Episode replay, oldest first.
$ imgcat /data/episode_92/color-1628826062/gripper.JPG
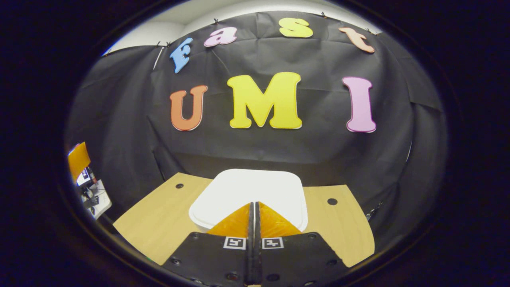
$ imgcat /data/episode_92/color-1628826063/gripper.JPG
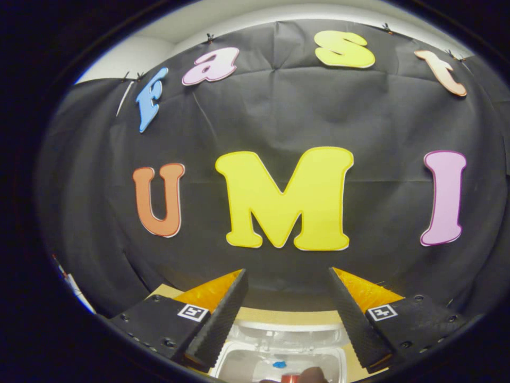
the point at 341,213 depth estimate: 37 cm.
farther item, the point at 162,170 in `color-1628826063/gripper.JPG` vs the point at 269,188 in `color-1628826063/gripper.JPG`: The point at 162,170 in `color-1628826063/gripper.JPG`.
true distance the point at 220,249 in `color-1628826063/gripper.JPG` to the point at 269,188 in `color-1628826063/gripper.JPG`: 26 cm.
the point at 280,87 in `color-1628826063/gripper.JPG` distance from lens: 40 cm.
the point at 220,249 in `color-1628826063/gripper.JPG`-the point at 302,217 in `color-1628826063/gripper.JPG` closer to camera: The point at 302,217 in `color-1628826063/gripper.JPG`.
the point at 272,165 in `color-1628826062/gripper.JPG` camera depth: 62 cm.
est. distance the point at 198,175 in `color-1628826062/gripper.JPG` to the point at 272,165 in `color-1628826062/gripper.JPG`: 50 cm.
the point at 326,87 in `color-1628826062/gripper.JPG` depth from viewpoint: 45 cm.
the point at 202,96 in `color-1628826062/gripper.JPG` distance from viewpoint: 61 cm.
